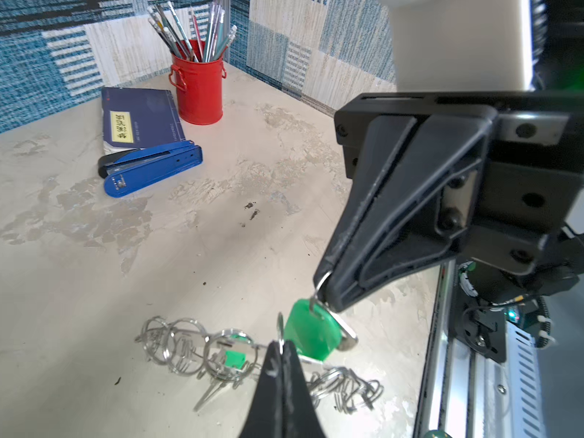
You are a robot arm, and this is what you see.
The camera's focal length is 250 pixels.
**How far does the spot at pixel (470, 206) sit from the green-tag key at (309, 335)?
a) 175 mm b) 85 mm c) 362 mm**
b

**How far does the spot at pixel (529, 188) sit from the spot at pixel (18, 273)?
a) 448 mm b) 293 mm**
a

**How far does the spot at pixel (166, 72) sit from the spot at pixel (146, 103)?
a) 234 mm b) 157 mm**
b

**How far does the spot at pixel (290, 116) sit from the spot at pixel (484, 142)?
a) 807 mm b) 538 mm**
b

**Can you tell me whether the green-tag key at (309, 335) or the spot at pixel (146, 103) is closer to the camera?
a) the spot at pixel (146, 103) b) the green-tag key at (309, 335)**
b

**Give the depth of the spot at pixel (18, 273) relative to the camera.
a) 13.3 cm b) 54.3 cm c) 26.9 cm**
c

